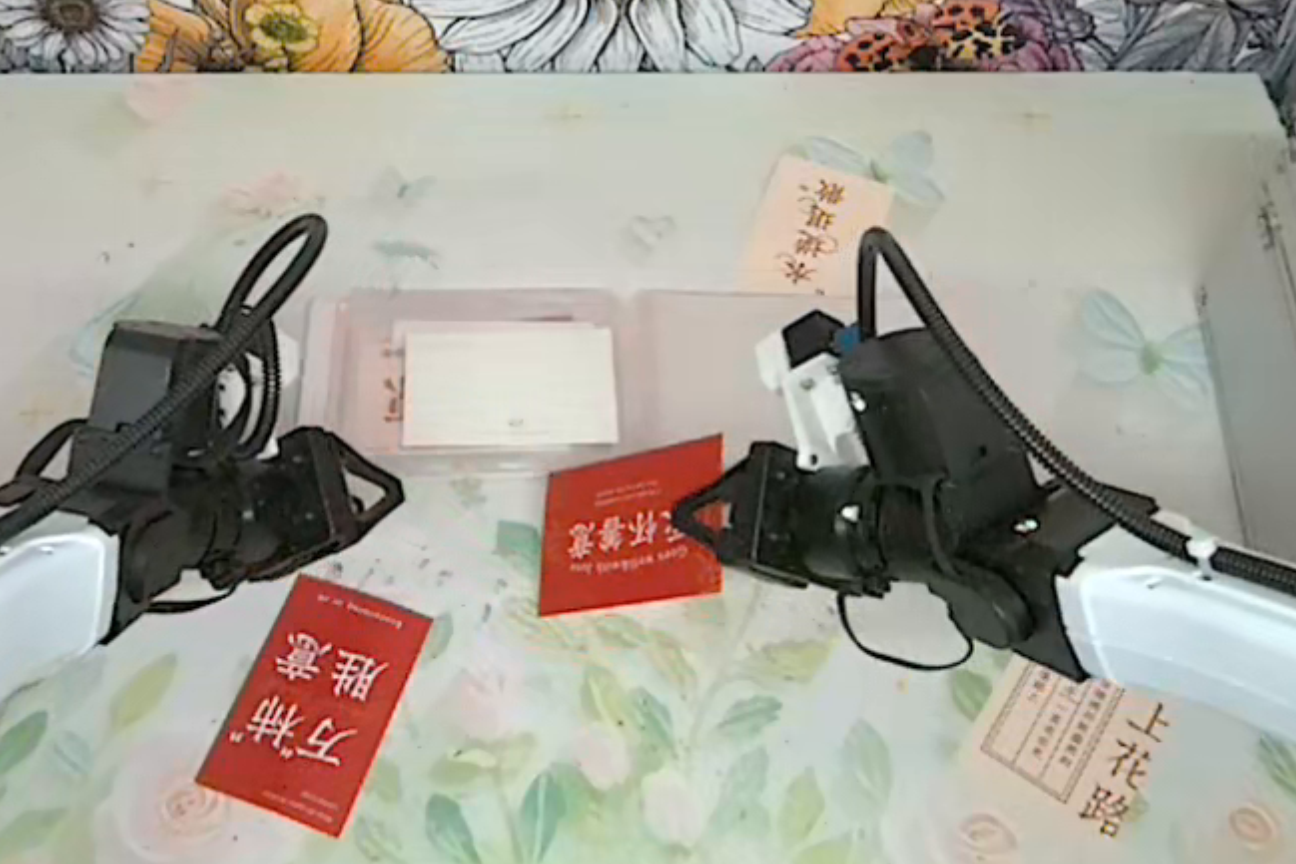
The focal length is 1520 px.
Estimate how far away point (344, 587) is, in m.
0.956
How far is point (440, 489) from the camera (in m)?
1.001
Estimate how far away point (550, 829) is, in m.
0.863
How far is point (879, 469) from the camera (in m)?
0.738
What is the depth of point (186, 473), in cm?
78.3
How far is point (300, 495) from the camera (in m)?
0.822
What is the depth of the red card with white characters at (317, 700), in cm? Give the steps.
Physical size ≈ 13.4 cm
Edges: (268, 805), (366, 595)
Apparent size = √((366 - 268)² + (805 - 595)²) = 232 px
Distance from the camera = focal length × physical size / apparent size = 1520 × 13.4 / 232 = 87.8 cm
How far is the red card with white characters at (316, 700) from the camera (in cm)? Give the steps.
Physical size ≈ 9.4 cm
Edges: (246, 667), (386, 732)
Apparent size = √((386 - 246)² + (732 - 667)²) = 154 px
Distance from the camera = focal length × physical size / apparent size = 1520 × 9.4 / 154 = 92.8 cm
